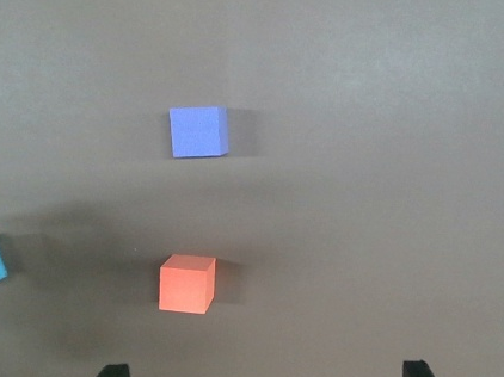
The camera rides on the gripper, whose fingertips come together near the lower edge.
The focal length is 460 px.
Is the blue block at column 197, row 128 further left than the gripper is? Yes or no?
yes

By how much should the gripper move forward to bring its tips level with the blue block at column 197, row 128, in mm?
416

